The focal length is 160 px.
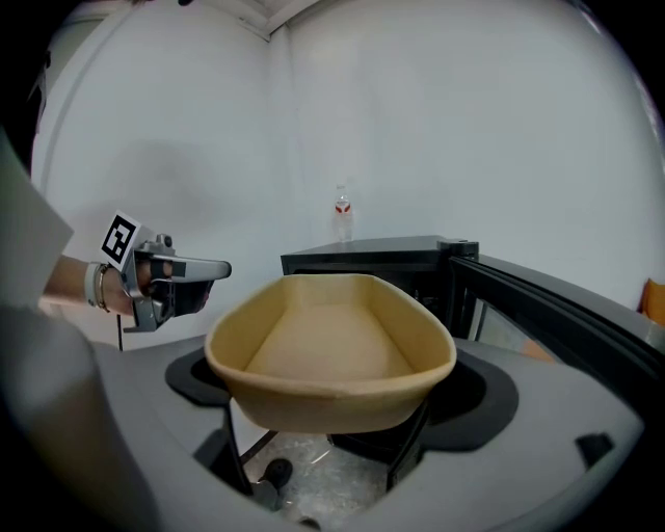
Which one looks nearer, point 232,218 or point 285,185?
point 232,218

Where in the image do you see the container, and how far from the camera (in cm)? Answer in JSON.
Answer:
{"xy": [334, 342], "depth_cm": 12.8}

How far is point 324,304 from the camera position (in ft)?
0.594

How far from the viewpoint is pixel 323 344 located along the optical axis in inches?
4.98

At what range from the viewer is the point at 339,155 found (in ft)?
1.924

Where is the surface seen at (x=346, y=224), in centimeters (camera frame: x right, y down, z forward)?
(4.9, -13.9, 57.1)

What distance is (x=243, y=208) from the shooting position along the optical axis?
0.600 metres

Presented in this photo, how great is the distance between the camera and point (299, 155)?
2.100 feet

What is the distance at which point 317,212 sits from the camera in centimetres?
70.5

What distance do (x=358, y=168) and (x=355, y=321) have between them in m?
0.604

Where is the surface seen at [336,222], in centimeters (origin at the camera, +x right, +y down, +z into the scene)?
(1.2, -17.3, 67.3)

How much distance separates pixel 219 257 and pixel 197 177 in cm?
31.4

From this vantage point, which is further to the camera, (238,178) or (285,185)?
(285,185)

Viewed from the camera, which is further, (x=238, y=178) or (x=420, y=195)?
(x=238, y=178)

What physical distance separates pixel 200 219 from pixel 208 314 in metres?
0.348

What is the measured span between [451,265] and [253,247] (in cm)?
69.7

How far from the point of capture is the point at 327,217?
0.687 metres

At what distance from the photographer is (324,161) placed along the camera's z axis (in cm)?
62.3
